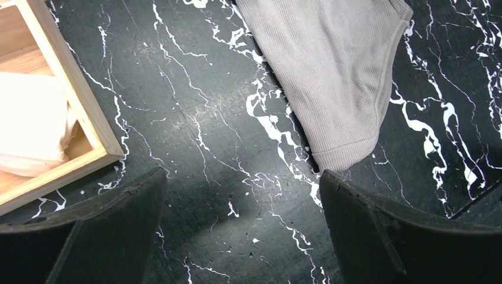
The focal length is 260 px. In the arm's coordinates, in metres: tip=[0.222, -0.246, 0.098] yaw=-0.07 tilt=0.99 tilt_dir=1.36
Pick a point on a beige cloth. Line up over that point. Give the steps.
Beige cloth: pixel (37, 115)
Spot straight below the gripper: (224, 173)
Offset right in the picture ≈ -0.130 m
Offset up in the picture ≈ 0.037 m
Picture right, in the arm's axes = (cos(yaw), sin(yaw)) = (cos(-0.07), sin(-0.07)) = (0.998, -0.070)
Picture up, in the arm's axes = (-sin(yaw), cos(yaw)) = (0.070, 0.998)
Move = offset right × picture right + offset up × picture up = -0.130 × (0.998, -0.070) + 0.037 × (0.070, 0.998) = (-0.127, 0.046) m
Target = tip + move = (0.222, -0.246) + (-0.127, 0.046) = (0.095, -0.200) m
Length of the move = √((-0.127)² + 0.046²) = 0.135 m
Lined up to begin with (within 0.02 m)? 0.135 ≥ 0.02, so no
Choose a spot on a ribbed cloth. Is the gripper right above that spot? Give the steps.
Ribbed cloth: pixel (328, 39)
Spot straight below the gripper: (224, 173)
Offset right in the picture ≈ 0.105 m
Offset up in the picture ≈ 0.135 m
Picture right, in the arm's axes = (cos(yaw), sin(yaw)) = (cos(-0.07), sin(-0.07)) = (0.998, -0.070)
Picture up, in the arm's axes = (-sin(yaw), cos(yaw)) = (0.070, 0.998)
Move = offset right × picture right + offset up × picture up = 0.105 × (0.998, -0.070) + 0.135 × (0.070, 0.998) = (0.114, 0.127) m
Target = tip + move = (0.222, -0.246) + (0.114, 0.127) = (0.336, -0.119) m
Length of the move = √(0.114² + 0.127²) = 0.171 m
Lined up (within 0.02 m)? 0.171 ≥ 0.02, so no
